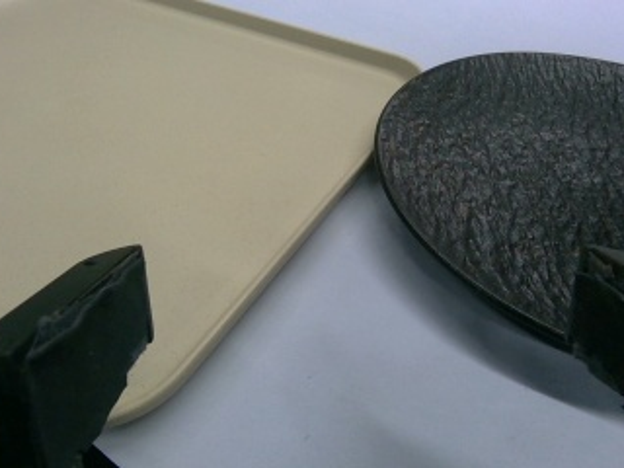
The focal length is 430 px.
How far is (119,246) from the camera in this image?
186 mm

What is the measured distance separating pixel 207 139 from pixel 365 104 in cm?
9.6

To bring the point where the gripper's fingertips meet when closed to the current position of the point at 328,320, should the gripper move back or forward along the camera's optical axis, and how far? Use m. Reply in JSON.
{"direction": "forward", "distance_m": 0.050}

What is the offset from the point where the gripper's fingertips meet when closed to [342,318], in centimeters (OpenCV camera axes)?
(0.0, 2.6, 5.0)

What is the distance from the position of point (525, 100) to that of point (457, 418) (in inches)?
7.44

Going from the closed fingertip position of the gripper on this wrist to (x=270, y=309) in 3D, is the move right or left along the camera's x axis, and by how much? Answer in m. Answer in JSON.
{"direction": "left", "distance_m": 0.027}

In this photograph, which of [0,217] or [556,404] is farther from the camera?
[0,217]

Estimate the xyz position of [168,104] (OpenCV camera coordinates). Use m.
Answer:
(-0.088, -0.080, 0.262)

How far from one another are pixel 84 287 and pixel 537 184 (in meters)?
0.197

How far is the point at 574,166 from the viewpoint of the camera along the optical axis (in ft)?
0.686

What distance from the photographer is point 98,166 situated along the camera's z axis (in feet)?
0.733

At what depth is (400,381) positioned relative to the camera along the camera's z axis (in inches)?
5.77

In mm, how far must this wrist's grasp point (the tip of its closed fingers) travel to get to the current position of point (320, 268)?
66

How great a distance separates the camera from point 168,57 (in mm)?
303

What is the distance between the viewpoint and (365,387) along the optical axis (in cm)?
14.5

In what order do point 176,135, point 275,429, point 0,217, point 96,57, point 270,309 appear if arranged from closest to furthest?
1. point 275,429
2. point 270,309
3. point 0,217
4. point 176,135
5. point 96,57

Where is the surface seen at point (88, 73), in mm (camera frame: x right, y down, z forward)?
(-151, -109, 288)

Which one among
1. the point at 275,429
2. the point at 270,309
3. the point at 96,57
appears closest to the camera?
the point at 275,429

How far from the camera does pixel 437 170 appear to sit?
7.83 inches

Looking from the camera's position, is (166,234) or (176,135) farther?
(176,135)

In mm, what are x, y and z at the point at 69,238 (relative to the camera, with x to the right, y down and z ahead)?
(-108, 2, 189)

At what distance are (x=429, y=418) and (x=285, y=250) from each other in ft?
0.274

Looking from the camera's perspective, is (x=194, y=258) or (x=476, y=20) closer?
(x=194, y=258)

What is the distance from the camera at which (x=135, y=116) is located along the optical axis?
254 millimetres

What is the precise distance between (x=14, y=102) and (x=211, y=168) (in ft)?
0.488

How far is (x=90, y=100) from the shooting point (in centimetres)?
26.6

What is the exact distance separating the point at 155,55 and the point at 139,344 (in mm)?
278
